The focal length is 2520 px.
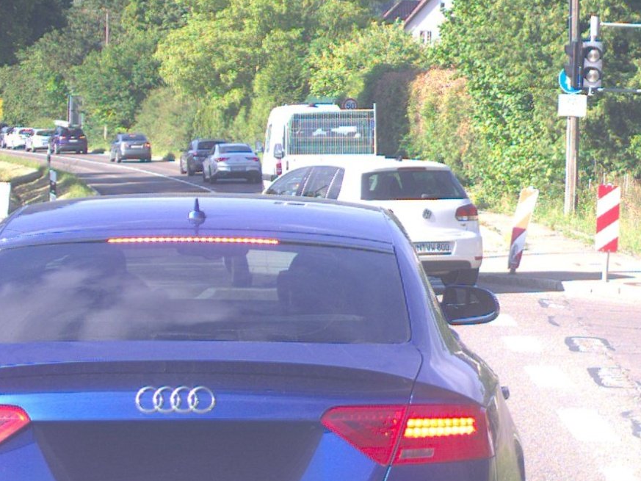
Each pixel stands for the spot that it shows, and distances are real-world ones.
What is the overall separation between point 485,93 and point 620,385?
5358 cm

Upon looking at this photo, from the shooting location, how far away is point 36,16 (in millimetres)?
75322

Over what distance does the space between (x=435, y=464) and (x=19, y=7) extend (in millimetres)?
69516

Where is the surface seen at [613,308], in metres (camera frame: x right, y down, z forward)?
(3.03, 0.70, 25.93)

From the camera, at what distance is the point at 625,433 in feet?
45.7

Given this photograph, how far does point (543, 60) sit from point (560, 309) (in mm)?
30371

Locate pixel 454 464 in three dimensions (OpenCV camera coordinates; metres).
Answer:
(0.33, 0.55, 6.18)

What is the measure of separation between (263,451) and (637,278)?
22766 mm

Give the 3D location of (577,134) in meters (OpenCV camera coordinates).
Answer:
(5.90, -2.42, 57.64)

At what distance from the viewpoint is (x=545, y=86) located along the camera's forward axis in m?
57.3

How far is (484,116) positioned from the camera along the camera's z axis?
69891mm

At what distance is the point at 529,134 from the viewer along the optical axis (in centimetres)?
6024

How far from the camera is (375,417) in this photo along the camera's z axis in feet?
20.0

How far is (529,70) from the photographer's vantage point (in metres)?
55.8

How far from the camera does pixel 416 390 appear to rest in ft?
20.2

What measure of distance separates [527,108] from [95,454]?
54073 millimetres

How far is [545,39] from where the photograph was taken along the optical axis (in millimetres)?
54711
